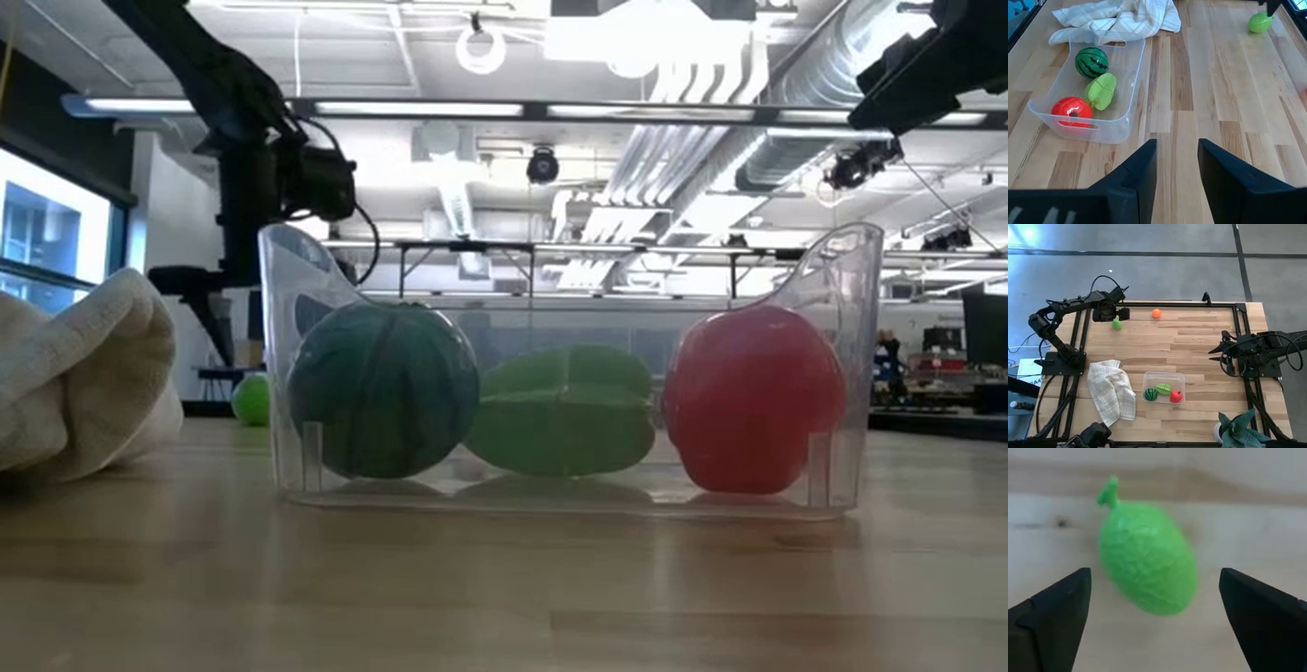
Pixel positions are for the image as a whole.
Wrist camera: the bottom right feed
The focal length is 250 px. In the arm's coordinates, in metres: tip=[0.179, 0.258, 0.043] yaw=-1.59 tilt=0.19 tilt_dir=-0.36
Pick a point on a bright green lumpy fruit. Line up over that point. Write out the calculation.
Bright green lumpy fruit: pixel (1148, 557)
Where the gripper would land: (1155, 567)
Gap right in the picture ≈ -0.004 m
Gap up in the picture ≈ 0.005 m
Picture right, in the arm's axes = (cos(yaw), sin(yaw)) = (cos(-1.59), sin(-1.59)) = (-0.019, -1.000)
Picture up, in the arm's axes = (-sin(yaw), cos(yaw)) = (1.000, -0.019)
Move = gap right * picture right + gap up * picture up = -0.004 * (-0.019, -1.000) + 0.005 * (1.000, -0.019) = (0.005, 0.004) m
Target = tip + move = (0.179, 0.258) + (0.005, 0.004) = (0.184, 0.262) m
Length of the move = sqrt(0.005^2 + 0.004^2) = 0.006 m
Lined up before the move (within 0.02 m)? 0.006 < 0.02, so yes
